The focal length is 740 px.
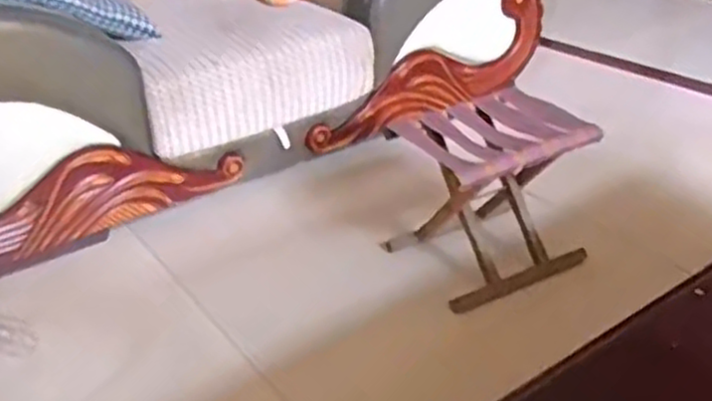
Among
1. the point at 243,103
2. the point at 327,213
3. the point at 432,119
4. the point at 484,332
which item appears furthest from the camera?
the point at 327,213

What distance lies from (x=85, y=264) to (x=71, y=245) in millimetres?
62

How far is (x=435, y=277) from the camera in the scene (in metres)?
1.460

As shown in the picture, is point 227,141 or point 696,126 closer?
point 227,141

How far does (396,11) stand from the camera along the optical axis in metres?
1.958

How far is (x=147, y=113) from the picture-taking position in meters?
1.669

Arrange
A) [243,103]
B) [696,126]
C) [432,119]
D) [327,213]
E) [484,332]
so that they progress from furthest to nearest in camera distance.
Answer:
[696,126] > [327,213] > [243,103] > [432,119] > [484,332]

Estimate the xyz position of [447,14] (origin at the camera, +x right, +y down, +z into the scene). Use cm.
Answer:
(24.6, -50.0, 202.6)

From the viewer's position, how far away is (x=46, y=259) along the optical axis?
5.348ft

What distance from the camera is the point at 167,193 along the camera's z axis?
1.728m

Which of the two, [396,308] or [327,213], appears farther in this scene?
[327,213]

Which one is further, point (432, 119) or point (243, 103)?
point (243, 103)

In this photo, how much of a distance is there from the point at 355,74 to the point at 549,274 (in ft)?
2.510

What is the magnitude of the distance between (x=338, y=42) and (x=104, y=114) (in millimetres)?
602

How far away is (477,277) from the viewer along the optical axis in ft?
4.710

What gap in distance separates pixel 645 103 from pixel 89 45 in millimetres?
1632

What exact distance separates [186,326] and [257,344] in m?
0.185

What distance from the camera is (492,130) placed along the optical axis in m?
1.501

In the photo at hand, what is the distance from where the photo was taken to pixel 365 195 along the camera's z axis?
190.5cm

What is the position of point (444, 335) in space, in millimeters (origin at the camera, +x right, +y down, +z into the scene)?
(163, 252, 1393)

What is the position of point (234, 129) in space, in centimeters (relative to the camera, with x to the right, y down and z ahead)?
(-28.7, -16.6, 174.2)

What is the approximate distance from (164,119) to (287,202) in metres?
0.389

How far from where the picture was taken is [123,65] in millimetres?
1574
